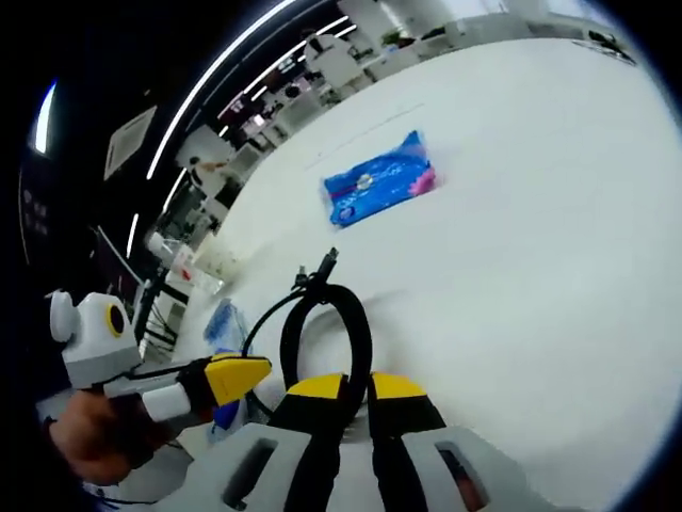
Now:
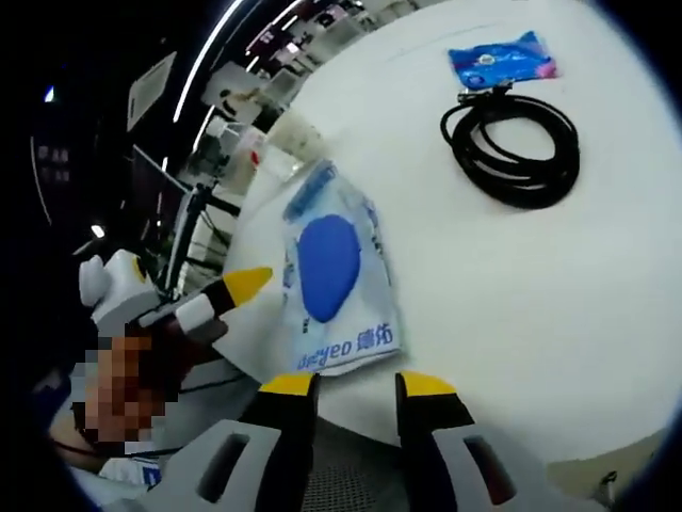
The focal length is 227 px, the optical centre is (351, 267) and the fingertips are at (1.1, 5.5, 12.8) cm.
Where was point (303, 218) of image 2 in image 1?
[216, 342]
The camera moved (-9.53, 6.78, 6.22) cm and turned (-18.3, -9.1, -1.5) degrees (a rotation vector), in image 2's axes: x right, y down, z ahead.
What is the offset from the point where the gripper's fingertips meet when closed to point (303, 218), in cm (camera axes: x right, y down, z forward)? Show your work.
Match in image 1: (216, 342)
Lens distortion: too large to triangulate
Estimated depth ≈ 26.4 cm
Right of the camera ≈ -5.8 cm
Down from the camera ≈ -5.9 cm
Offset = (right, down, depth) - fingertips = (-5.8, -5.9, 26.4) - (1.1, 5.5, 12.8) = (-6.9, -11.4, 13.6) cm
Would the fingertips close on that exact spot? no
